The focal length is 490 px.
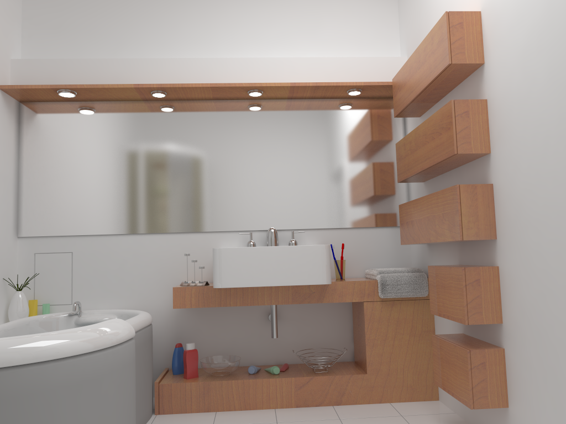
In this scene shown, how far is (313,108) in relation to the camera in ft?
10.9

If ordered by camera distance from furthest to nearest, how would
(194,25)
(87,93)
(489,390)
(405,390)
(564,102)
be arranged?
1. (194,25)
2. (87,93)
3. (405,390)
4. (489,390)
5. (564,102)

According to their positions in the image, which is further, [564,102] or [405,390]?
[405,390]

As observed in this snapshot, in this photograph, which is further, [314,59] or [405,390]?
[314,59]

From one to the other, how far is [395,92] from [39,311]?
8.59 ft

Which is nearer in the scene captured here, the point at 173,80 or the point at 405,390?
the point at 405,390

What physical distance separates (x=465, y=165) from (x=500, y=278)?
0.60m

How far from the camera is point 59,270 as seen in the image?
3141mm

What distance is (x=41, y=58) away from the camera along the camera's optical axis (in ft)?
10.7

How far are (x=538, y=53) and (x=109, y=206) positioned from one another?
100 inches

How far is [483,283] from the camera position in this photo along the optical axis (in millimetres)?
2111

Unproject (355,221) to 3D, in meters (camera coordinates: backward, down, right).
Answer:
(-3.28, 0.06, 0.48)

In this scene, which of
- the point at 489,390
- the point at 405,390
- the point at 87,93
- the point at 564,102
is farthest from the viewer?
the point at 87,93

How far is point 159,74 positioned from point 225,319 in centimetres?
164

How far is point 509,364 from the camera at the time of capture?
6.73 ft

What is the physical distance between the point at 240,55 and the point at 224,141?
0.61m

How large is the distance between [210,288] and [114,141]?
3.96 ft

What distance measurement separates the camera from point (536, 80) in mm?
1807

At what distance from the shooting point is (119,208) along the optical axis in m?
3.19

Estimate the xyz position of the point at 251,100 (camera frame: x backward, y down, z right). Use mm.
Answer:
(-3307, -751, -214)

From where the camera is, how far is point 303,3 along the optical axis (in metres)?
3.40

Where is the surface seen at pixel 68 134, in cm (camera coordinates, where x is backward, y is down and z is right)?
(-321, -51, -141)

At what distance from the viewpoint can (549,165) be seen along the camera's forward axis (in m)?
1.75
